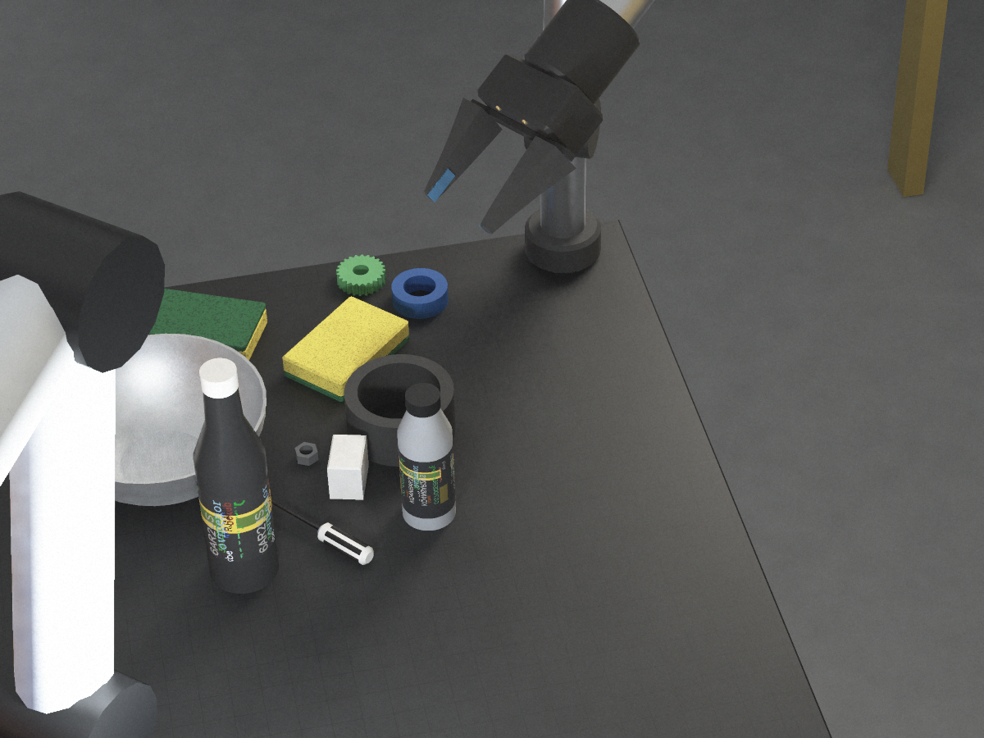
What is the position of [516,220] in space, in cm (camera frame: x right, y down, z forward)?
(4.0, -24.8, 390.0)

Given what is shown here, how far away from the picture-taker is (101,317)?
1490 mm

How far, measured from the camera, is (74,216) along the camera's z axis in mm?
1512

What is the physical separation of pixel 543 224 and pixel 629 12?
483 millimetres

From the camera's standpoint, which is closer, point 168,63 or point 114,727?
point 114,727

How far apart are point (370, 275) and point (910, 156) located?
5.806 feet

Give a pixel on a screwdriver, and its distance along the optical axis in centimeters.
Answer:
[338, 539], 203.5 centimeters

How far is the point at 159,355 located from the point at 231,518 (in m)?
0.273

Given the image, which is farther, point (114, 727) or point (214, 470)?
point (214, 470)

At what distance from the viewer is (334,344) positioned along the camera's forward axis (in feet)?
7.272

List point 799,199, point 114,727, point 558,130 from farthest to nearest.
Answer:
point 799,199 > point 558,130 > point 114,727

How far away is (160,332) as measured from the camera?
2.235 m

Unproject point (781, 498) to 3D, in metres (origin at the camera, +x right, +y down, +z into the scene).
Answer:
(0.421, 0.188, 3.397)

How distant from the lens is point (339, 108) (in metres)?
4.150

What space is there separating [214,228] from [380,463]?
183.8 cm

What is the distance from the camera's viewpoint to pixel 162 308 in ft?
7.419

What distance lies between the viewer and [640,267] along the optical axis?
12.463 ft

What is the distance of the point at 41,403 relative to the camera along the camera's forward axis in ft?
4.798
